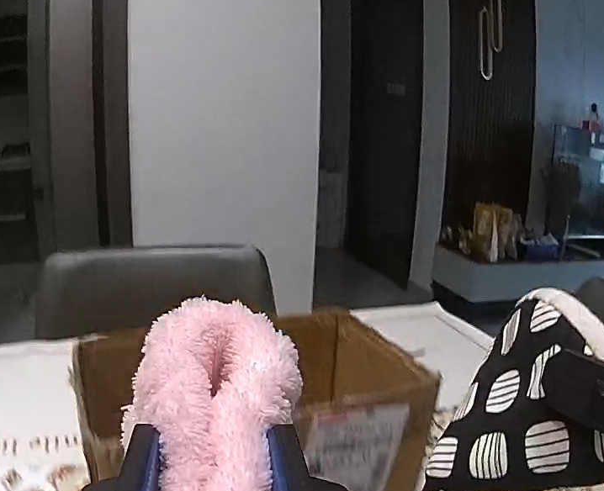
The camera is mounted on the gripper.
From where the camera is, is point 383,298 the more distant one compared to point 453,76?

yes

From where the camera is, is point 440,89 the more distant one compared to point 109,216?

yes

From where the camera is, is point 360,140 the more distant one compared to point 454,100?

yes

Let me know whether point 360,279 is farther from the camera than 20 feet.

no

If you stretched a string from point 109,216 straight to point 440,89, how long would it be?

6.6 feet

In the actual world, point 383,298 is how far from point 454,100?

3.9 feet

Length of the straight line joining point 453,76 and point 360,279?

4.6 feet

